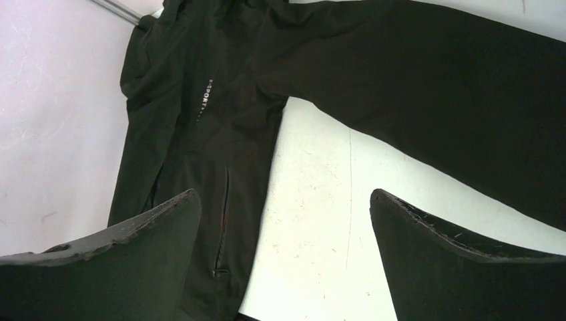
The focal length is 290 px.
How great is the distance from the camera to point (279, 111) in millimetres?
446

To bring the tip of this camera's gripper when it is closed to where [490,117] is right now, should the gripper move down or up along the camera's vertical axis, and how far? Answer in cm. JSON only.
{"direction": "up", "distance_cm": 5.9}

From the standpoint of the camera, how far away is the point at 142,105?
27.22 inches

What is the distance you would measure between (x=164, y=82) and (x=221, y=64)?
7.29 inches

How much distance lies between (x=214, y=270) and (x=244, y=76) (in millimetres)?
331

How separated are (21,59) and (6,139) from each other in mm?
191

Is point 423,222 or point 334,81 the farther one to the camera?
point 334,81

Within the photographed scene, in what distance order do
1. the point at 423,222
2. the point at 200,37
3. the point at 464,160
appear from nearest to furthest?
the point at 423,222, the point at 464,160, the point at 200,37

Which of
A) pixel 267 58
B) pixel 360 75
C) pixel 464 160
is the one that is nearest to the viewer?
pixel 464 160

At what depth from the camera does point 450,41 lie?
30.0 centimetres

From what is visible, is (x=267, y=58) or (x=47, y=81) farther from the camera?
(x=47, y=81)

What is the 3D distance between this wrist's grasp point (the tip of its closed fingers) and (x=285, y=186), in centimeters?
27.7

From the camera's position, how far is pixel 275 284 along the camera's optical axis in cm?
40.8

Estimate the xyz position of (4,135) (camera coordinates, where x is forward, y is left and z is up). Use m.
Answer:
(0.642, 0.635, 0.057)

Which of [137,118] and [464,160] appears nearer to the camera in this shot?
[464,160]

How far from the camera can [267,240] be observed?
1.409 ft

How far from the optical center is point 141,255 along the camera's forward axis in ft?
0.29

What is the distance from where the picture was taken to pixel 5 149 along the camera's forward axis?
25.38 inches

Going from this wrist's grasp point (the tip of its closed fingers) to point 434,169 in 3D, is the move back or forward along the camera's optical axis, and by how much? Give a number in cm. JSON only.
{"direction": "forward", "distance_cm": 16.2}

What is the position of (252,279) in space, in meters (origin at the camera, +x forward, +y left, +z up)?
(0.435, 0.050, -0.180)

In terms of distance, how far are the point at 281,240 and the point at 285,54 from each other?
278mm

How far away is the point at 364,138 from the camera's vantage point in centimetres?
36.5

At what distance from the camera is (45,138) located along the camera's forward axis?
2.305 feet

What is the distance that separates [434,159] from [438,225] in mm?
237

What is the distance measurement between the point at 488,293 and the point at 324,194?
0.33 meters

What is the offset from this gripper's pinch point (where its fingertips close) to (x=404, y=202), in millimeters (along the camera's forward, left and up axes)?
(-31, -50, 1)

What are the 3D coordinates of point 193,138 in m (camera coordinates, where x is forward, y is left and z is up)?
(0.563, 0.181, 0.045)
